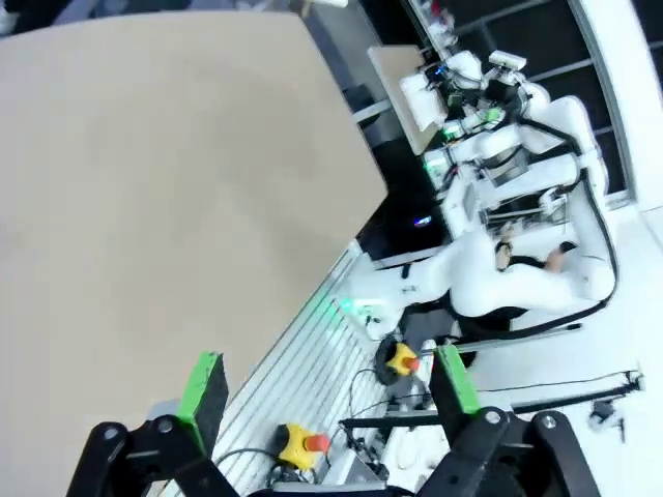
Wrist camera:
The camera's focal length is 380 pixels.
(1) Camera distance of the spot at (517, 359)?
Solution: 2.61 metres
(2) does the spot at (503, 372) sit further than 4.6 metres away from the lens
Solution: no
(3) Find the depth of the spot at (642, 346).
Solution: 1.90 metres
